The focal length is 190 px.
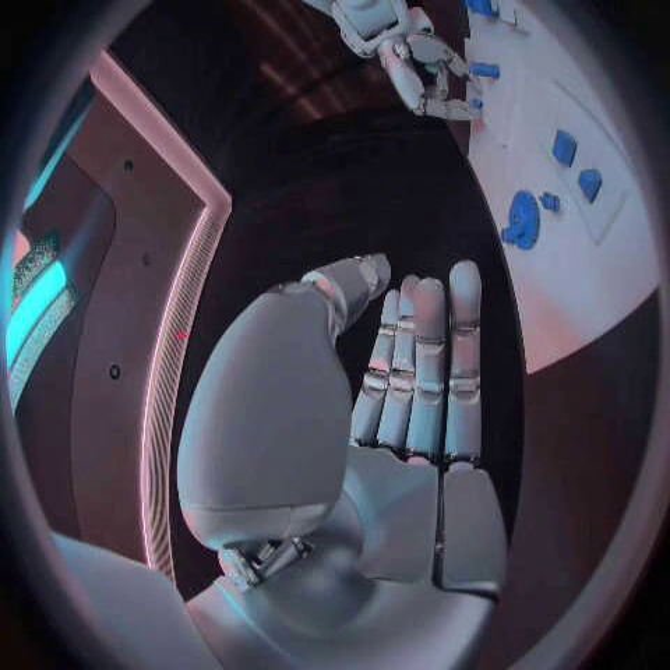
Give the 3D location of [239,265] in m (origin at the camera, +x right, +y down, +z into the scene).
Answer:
(-0.639, -0.367, 1.123)

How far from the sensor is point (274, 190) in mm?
1151

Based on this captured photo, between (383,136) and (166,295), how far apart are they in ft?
5.641

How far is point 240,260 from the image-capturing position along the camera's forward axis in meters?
1.133

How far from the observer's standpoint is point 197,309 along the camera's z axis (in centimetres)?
128.0

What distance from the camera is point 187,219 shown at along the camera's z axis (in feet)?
3.824

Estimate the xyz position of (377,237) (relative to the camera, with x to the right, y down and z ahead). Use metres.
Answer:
(0.176, -0.329, 0.748)

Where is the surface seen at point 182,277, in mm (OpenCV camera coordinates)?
(-1205, -363, 1162)

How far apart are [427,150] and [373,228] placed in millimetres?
496

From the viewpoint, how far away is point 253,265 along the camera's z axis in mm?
1055

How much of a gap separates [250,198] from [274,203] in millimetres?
364

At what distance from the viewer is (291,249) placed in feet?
3.096

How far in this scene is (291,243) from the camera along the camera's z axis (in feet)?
3.127

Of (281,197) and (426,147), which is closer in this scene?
(426,147)

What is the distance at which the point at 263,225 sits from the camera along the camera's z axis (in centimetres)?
110.7

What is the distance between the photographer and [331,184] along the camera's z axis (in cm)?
92.4

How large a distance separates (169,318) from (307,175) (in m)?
1.295

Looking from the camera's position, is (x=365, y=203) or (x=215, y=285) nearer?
(x=365, y=203)

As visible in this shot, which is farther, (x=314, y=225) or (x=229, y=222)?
(x=229, y=222)

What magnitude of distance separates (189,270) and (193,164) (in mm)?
813

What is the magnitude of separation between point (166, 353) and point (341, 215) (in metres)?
1.432
